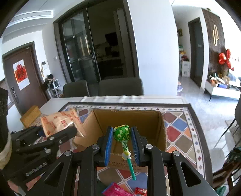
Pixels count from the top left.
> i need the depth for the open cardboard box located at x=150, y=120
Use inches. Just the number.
11.1
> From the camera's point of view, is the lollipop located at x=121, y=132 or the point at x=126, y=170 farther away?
point at x=126, y=170
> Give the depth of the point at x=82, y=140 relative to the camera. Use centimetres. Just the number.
24.6
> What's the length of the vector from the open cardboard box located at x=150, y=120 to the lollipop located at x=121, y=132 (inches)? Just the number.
7.7
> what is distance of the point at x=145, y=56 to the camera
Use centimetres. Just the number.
112.6
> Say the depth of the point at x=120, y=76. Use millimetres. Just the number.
3088
